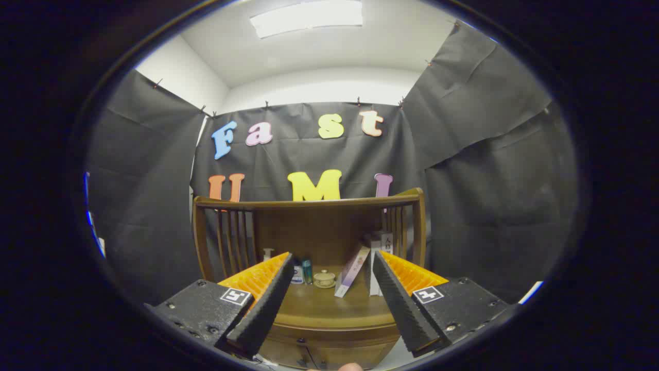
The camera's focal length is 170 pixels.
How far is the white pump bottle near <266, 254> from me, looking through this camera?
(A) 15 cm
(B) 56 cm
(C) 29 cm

B

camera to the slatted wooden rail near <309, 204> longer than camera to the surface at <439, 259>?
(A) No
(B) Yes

A

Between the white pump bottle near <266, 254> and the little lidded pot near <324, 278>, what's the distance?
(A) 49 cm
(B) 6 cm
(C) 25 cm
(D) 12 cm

C

